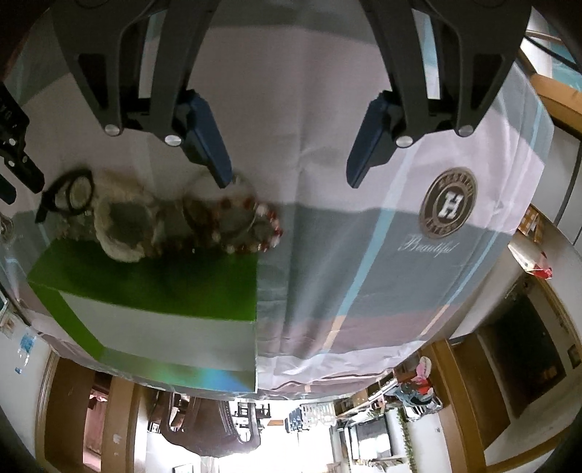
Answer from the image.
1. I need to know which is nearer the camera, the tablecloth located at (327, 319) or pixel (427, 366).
The tablecloth located at (327, 319)
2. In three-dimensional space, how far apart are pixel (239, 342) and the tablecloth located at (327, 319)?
5 inches
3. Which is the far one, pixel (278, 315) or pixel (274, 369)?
Pixel (274, 369)
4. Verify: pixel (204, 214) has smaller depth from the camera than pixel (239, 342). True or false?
True
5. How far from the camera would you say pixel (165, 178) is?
6 inches
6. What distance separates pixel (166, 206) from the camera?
6 inches
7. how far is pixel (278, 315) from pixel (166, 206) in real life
7 inches
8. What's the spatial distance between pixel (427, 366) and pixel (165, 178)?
127 inches
